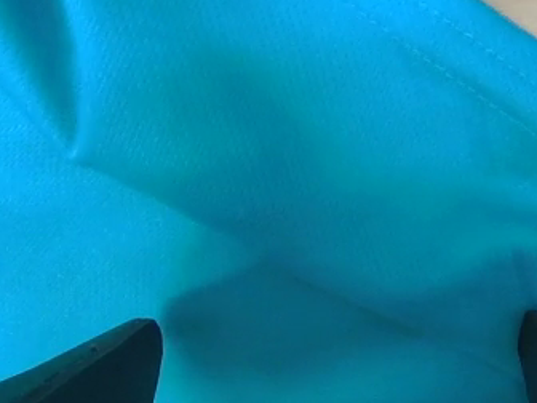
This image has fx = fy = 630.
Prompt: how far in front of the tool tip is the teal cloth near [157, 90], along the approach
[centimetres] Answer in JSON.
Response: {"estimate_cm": 3.3}

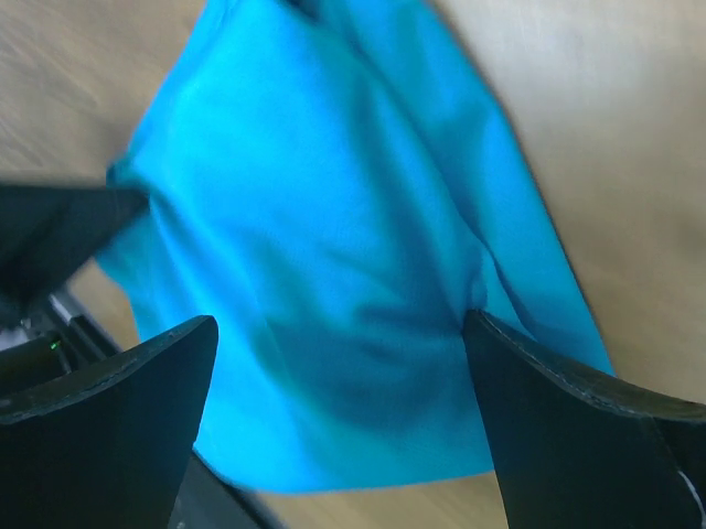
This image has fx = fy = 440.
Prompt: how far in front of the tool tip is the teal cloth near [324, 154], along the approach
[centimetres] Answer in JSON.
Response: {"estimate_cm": 4.1}

